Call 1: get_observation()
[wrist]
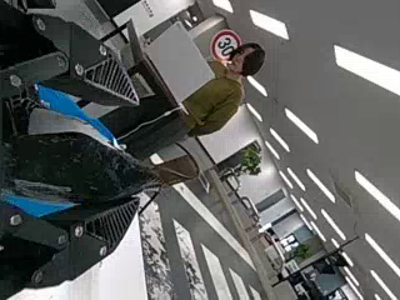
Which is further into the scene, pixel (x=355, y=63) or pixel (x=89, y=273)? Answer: pixel (x=355, y=63)
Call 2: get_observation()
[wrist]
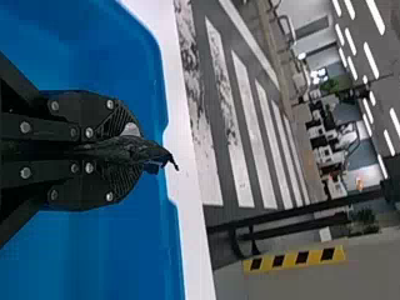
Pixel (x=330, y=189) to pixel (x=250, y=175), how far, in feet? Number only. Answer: 21.5
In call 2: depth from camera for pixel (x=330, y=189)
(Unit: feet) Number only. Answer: 27.4
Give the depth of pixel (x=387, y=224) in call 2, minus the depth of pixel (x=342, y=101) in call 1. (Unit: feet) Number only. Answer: 21.0
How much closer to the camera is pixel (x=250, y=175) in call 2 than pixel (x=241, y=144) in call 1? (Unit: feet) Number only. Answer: 13.6
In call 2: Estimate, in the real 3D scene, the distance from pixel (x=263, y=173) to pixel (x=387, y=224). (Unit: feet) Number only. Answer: 32.3
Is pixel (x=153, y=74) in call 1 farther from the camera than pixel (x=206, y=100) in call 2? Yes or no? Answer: no
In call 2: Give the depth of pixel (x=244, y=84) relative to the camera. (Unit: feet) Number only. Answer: 12.5
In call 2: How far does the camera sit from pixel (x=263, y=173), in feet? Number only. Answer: 11.2
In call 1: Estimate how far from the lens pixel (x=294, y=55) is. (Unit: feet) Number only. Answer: 14.6
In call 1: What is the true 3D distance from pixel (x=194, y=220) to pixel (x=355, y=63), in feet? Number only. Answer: 10.1
